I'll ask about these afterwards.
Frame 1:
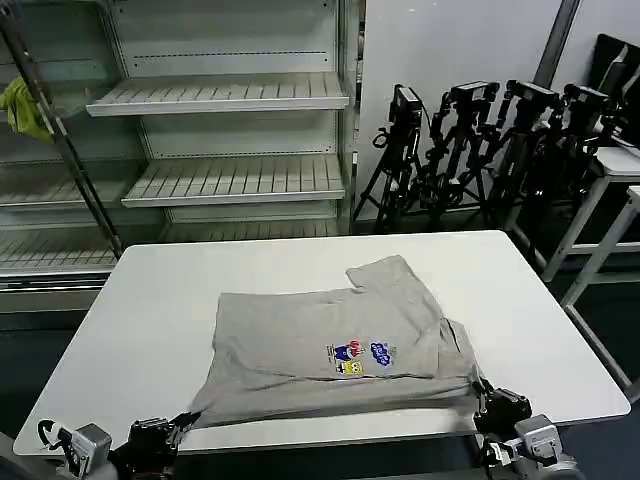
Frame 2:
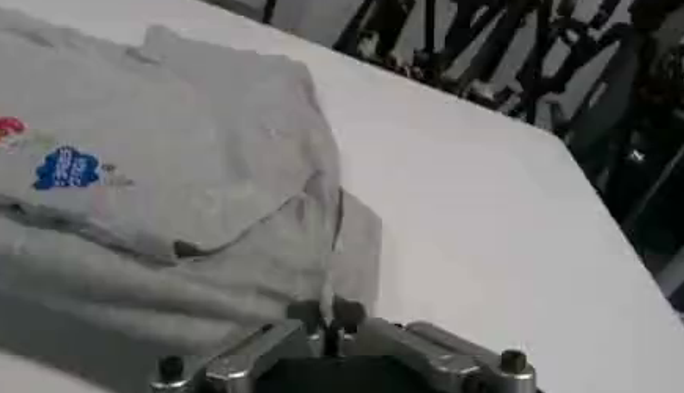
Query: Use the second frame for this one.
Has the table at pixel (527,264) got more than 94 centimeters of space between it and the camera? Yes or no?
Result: No
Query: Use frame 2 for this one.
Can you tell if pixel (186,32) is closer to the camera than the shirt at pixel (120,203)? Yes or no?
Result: No
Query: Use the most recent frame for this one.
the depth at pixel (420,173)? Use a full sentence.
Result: The distance from the camera to pixel (420,173) comes out to 50.3 centimeters.
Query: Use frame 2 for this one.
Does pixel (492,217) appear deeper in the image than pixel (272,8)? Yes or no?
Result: No
